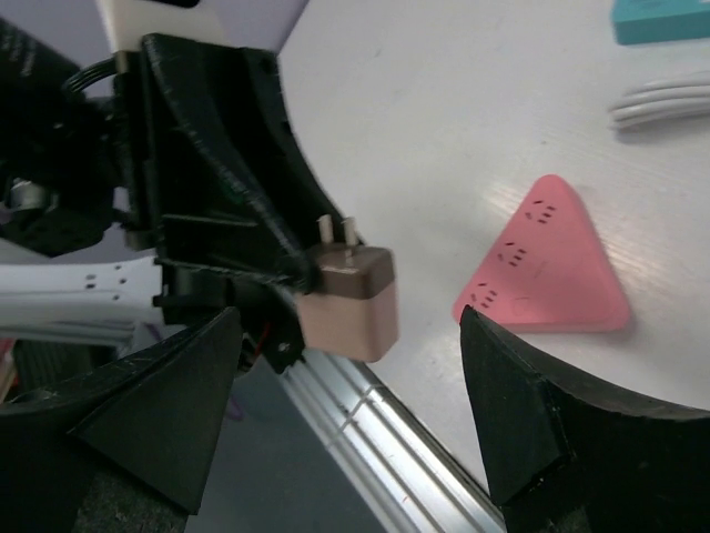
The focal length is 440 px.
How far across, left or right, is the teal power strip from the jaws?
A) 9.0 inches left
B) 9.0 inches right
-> B
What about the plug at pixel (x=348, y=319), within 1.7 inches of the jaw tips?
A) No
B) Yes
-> B
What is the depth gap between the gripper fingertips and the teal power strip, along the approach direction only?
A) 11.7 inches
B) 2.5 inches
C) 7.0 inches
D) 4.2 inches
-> A
